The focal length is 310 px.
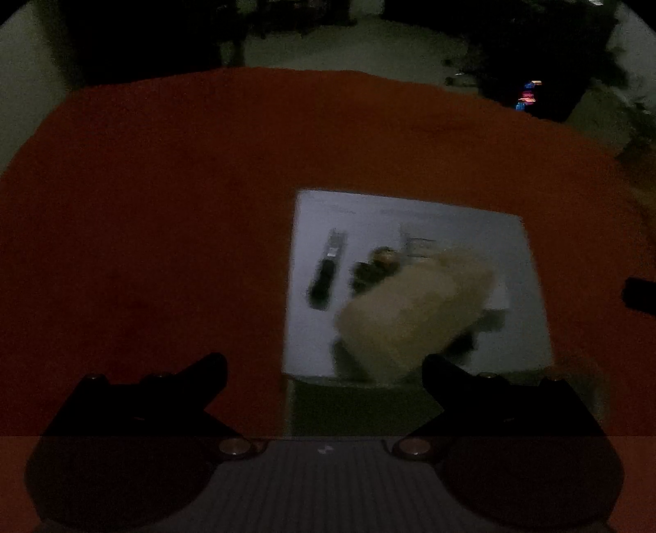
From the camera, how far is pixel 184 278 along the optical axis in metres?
0.37

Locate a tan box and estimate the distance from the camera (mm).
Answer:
(414, 313), 223 mm

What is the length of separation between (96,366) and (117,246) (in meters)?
0.18

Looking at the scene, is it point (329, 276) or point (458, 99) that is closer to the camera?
point (329, 276)

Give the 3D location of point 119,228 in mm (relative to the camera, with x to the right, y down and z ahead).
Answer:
(-326, -88, 390)

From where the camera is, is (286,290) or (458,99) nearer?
(286,290)

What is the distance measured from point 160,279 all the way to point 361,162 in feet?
1.16

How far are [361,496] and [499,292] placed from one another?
379mm

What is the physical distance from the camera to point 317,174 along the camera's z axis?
0.45 metres

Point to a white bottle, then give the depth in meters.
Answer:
(417, 244), 0.381 meters

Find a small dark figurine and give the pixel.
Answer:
(375, 264)

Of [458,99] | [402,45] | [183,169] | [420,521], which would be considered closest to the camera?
[420,521]

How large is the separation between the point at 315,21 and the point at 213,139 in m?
2.08

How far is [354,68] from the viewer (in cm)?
144.9

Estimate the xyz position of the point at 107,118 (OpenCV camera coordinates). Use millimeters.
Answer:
(-527, -396, 500)

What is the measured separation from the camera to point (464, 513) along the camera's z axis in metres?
0.04

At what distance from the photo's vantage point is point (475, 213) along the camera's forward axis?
0.41 metres

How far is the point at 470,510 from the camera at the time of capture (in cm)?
3.8

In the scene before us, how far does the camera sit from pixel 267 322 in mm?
360

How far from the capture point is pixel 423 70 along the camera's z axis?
145.0cm

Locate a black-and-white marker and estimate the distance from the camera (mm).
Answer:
(325, 269), 364 mm

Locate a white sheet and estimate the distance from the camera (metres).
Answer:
(410, 209), 0.405 metres
